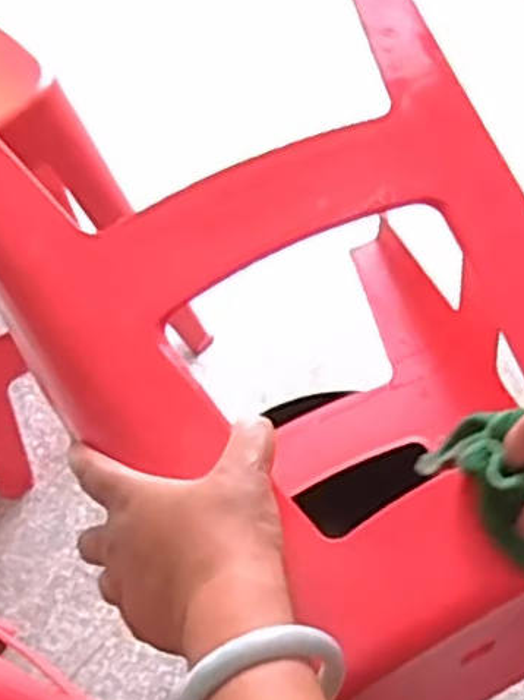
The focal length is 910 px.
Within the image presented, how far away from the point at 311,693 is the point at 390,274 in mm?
609

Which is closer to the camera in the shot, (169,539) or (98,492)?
(169,539)

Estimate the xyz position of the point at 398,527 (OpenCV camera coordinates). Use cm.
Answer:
(7.0, 9.1, 45.7)

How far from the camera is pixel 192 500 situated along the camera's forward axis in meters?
0.447

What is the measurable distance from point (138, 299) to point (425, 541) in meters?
0.217

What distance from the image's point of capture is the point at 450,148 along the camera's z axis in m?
0.584

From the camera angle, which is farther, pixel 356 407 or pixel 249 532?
pixel 356 407

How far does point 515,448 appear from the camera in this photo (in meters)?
0.425

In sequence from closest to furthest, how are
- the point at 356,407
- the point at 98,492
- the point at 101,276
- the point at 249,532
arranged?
the point at 249,532, the point at 98,492, the point at 101,276, the point at 356,407

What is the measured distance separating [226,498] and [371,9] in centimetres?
37.7

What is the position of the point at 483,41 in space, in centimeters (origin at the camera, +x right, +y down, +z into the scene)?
(46.4, -64.1, 189.9)

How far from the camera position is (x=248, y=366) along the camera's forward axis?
4.450 feet

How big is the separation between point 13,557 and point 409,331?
0.638m

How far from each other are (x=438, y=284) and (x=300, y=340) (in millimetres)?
513

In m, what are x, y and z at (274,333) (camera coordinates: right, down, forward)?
(0.020, -0.023, 1.359)

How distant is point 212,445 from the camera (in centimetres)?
48.7

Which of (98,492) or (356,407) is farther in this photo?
(356,407)

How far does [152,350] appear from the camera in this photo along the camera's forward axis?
0.524 meters

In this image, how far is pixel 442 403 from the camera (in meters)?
0.824

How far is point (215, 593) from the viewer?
0.404 meters

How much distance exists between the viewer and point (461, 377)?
0.815 m

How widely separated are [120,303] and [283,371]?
0.820m

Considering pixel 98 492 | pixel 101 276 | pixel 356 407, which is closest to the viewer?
pixel 98 492
